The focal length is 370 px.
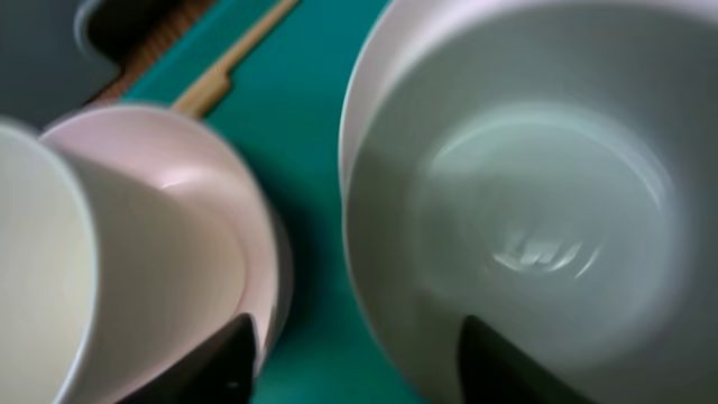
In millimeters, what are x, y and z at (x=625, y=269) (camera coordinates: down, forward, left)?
(24, 125, -93)

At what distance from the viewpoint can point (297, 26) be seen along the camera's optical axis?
6.59 inches

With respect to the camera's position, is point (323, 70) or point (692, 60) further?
point (323, 70)

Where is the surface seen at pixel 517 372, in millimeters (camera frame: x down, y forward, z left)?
(30, 64, -28)

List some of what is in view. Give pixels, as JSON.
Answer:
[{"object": "cup", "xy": [45, 282]}]

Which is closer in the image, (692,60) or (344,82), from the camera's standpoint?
(692,60)

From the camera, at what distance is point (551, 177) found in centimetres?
13.3

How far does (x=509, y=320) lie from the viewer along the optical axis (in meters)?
0.13

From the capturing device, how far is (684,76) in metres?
0.11

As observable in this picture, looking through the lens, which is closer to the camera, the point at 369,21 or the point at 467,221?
the point at 467,221

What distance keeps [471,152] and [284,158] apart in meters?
0.08

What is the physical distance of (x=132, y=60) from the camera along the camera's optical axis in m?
0.19

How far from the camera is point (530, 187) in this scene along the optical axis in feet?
0.44

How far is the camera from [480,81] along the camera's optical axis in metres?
0.14

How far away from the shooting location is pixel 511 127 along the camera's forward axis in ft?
0.45

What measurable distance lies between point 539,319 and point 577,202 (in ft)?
0.14

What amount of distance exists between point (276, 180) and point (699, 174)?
15.2 centimetres

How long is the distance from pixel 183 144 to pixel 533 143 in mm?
128
